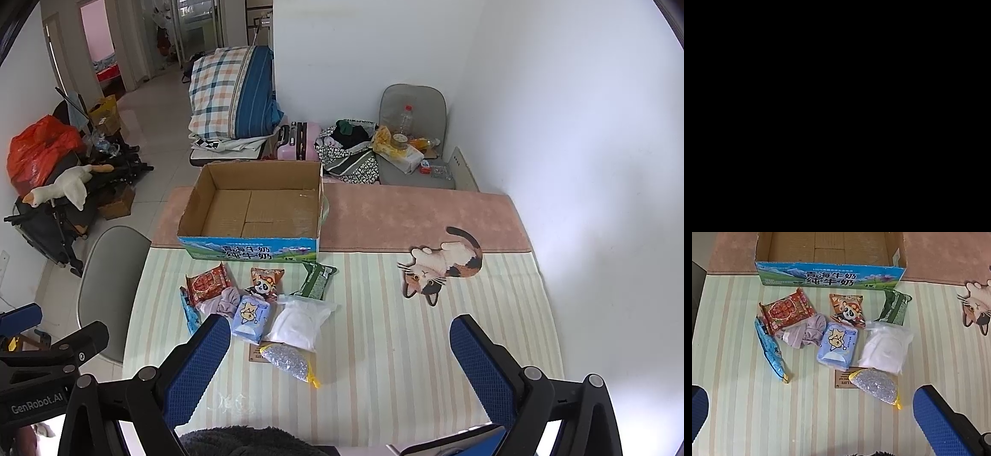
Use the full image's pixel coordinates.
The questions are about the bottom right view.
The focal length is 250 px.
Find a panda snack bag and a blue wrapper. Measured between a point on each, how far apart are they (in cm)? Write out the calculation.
Panda snack bag: at (847, 309), depth ≈ 54.3 cm
Blue wrapper: at (771, 350), depth ≈ 53.0 cm
Gap in the image plane ≈ 18.9 cm
Depth gap = 54.3 − 53.0 = 1.3 cm
Straight-line distance = √(gap in the image plane² + depth gap²) = √(18.9² + 1.3²) = 18.9 cm
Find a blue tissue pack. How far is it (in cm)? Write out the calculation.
Pixel: (838, 348)
Opposite edges: (831, 366), (844, 325)
Apparent size = √((844 − 831)² + (366 − 325)²) = 43 px
Physical size ≈ 9.4 cm
Distance from the camera = focal length × physical size / apparent size = 250 × 9.4 / 43 = 54.7 cm
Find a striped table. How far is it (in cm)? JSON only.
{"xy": [950, 363], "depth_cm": 53.4}
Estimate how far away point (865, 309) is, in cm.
58.5
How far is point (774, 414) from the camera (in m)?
0.496
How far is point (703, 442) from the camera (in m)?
0.466
